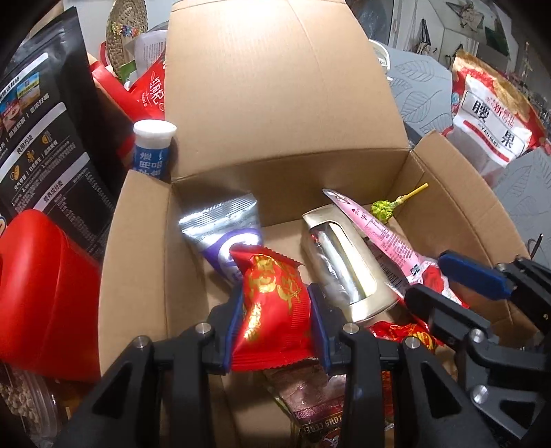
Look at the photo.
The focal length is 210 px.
distance camera the spot at (347, 65)
Tell me briefly.
154 mm, roughly.
Check whether the distance from the camera to the spot at (300, 94) exceeds 300 mm. Return a boolean.
false
Work out how far the spot at (188, 102) is from the camera's viewpoint. Tell me briefly.
About 138 mm from the camera.
Okay, how far behind the spot at (120, 338) does the spot at (165, 236) sit? Tell me briefly.
That's about 57 mm.
Which one is farther, camera-wise: the spot at (189, 182) or the spot at (101, 282)? Tell me briefly.
the spot at (189, 182)
For the log: distance between the spot at (300, 94) and the spot at (120, 338)? Tell me briefly.
I'd say 207 mm.
